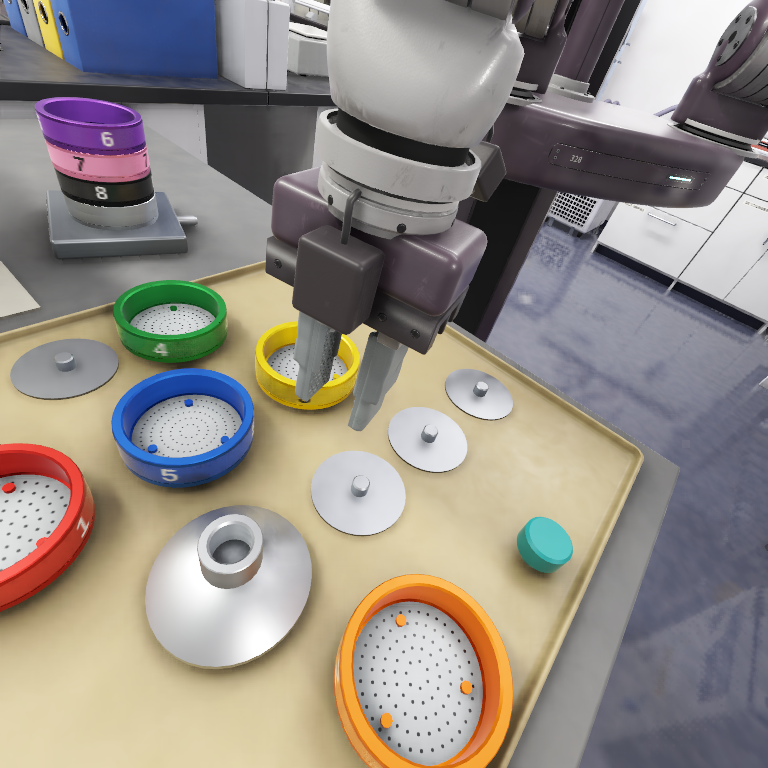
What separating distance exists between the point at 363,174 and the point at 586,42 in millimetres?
634

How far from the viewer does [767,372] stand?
2352 millimetres

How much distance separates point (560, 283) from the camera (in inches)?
103.35

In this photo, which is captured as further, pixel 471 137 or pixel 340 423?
pixel 340 423

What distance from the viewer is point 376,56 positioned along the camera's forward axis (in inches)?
5.42

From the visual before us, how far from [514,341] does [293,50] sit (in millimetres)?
1431

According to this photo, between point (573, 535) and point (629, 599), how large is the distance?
0.174ft

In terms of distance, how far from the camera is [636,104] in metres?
3.16

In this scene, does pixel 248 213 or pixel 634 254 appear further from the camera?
pixel 634 254

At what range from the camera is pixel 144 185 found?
18.09 inches

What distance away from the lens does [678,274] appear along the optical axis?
2842 millimetres

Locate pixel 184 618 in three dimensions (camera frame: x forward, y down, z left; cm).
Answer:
(21.3, 12.0, 10.2)

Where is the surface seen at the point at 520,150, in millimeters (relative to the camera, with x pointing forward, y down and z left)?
(478, -268, -157)

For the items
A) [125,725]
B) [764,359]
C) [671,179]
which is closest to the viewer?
[125,725]

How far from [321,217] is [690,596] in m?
1.56

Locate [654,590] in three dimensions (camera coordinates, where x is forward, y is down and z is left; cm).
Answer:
(121.1, 60.0, -78.6)

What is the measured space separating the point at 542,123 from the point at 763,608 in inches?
61.69

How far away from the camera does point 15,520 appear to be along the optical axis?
0.783ft

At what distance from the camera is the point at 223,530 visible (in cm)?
22.3

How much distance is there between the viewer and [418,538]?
294mm

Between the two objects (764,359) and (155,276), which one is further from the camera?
(764,359)

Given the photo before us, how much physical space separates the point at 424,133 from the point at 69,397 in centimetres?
31.9

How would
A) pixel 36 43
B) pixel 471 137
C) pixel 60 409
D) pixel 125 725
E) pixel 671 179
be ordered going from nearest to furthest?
pixel 471 137, pixel 125 725, pixel 60 409, pixel 671 179, pixel 36 43
